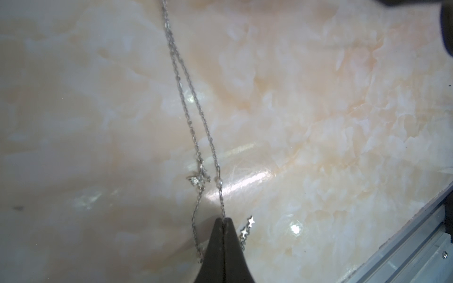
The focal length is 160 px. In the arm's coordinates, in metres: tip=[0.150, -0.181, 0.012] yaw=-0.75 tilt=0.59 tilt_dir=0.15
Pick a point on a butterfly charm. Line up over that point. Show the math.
Butterfly charm: pixel (198, 179)
Spot straight below the gripper: (221, 223)
Offset right in the picture ≈ -0.015 m
Offset up in the picture ≈ 0.027 m
Picture right, in the arm's axes = (cos(yaw), sin(yaw)) = (cos(-0.75), sin(-0.75)) = (0.732, -0.682)
Picture up, in the arm's axes = (-sin(yaw), cos(yaw)) = (0.682, 0.732)
Move = offset right · picture right + offset up · picture up = -0.015 · (0.732, -0.682) + 0.027 · (0.682, 0.732) = (0.007, 0.030) m
New position = tip + move = (0.150, -0.181) + (0.007, 0.030) = (0.157, -0.151) m
Distance to move = √(0.007² + 0.030²) = 0.031 m
Already lined up (within 0.02 m)? 0.031 ≥ 0.02, so no
